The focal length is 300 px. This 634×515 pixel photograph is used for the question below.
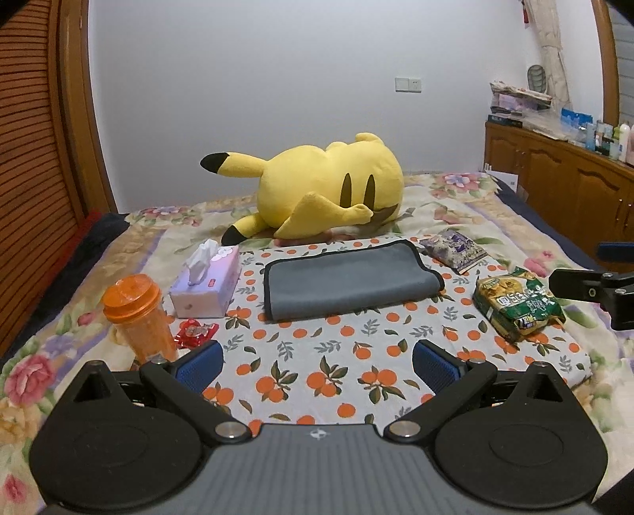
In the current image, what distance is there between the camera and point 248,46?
4.192ft

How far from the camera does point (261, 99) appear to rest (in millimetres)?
1469

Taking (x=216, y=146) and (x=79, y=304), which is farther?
(x=216, y=146)

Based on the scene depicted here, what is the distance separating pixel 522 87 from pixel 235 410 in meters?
2.490

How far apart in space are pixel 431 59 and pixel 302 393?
1.972 m

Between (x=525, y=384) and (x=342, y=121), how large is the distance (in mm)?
1796

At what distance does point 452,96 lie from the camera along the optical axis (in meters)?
1.528

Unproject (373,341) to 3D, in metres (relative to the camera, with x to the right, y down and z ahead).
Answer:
(0.078, 0.096, 0.410)

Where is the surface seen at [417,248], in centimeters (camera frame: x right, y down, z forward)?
(19.9, -5.2, 57.7)

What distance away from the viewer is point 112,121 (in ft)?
4.442

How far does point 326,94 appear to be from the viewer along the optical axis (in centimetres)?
149.4

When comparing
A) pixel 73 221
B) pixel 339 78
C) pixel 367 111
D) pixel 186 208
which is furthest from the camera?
pixel 367 111

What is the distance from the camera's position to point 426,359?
12.5 cm

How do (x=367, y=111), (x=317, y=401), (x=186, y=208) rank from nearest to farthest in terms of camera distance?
(x=317, y=401)
(x=186, y=208)
(x=367, y=111)

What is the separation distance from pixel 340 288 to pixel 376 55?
1619 millimetres

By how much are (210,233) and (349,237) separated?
0.412 meters

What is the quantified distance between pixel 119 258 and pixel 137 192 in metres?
1.301

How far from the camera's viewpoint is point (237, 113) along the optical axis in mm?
1494

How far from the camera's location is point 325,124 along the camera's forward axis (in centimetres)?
159.4

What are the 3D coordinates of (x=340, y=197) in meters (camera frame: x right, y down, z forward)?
(0.054, -0.190, 0.717)

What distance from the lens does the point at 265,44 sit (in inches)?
50.64

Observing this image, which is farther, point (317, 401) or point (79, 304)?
point (79, 304)
